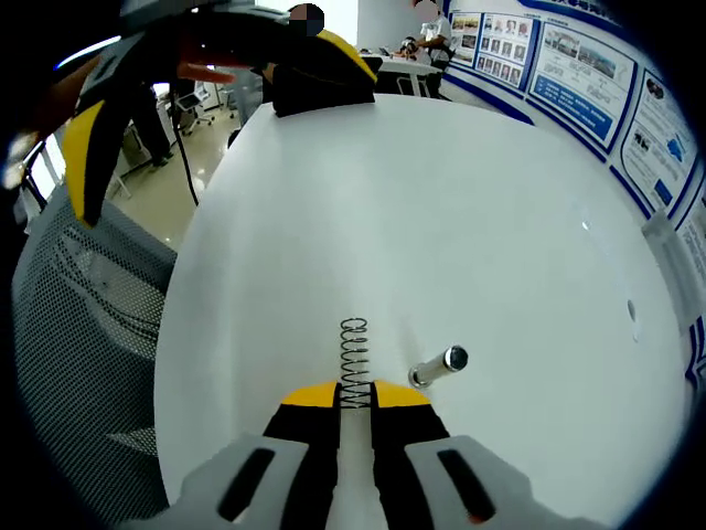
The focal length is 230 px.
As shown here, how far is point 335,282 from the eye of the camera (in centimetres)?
17.9

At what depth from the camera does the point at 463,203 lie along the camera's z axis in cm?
23.7

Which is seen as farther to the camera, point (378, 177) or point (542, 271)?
point (378, 177)

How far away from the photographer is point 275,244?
0.651 ft

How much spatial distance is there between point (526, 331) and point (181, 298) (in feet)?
0.995

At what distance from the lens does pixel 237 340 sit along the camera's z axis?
0.491 feet

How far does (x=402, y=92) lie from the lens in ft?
5.595

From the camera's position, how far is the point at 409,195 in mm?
238

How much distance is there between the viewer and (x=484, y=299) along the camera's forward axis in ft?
0.565

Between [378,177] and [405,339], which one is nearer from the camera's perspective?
[405,339]

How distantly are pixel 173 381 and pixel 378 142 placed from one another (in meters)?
0.379

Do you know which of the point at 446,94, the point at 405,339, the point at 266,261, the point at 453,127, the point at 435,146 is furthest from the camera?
the point at 446,94

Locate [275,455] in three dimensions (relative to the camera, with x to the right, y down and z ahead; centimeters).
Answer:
(-2.2, 5.0, 4.6)

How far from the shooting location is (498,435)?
0.112m

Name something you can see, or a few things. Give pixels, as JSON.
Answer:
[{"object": "small wire spring", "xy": [353, 358]}]

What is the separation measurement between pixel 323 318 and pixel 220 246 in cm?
12.8

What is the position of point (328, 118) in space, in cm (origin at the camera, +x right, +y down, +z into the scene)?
(-5.6, -29.6, 37.3)

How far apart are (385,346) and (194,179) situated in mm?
2357
